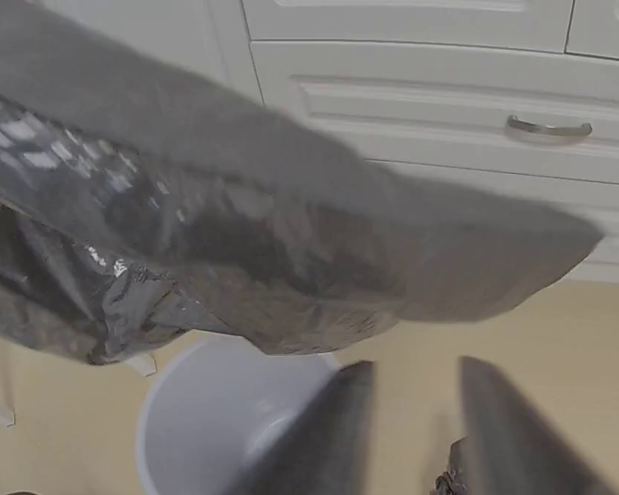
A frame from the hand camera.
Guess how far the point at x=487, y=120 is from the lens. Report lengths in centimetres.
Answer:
Depth: 42.5 centimetres.
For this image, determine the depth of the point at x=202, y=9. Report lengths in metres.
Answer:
Around 0.459 metres.
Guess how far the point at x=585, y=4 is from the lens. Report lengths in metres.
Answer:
0.271 metres, roughly.
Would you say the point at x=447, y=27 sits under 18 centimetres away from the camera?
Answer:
No
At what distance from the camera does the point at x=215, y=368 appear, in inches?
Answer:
It's roughly 18.4 inches from the lens.
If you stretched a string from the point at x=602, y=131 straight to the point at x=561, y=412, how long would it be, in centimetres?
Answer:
Close to 42.4 centimetres.
